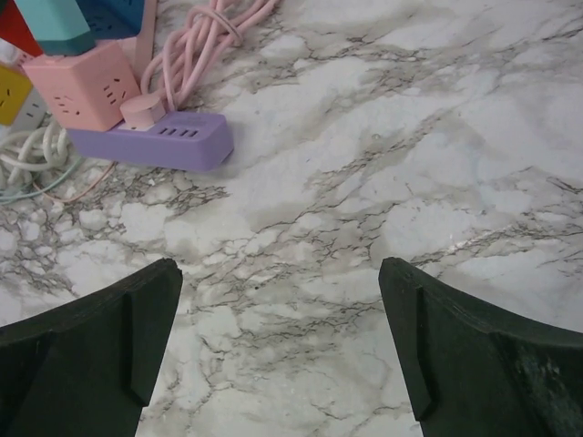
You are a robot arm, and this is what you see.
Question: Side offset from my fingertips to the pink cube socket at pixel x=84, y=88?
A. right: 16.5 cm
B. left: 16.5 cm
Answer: B

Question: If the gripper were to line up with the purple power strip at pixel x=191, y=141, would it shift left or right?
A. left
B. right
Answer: A

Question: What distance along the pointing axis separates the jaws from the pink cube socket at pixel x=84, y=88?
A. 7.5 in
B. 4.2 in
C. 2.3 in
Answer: A

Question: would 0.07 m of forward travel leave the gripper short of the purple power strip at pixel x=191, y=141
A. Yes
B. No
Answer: A

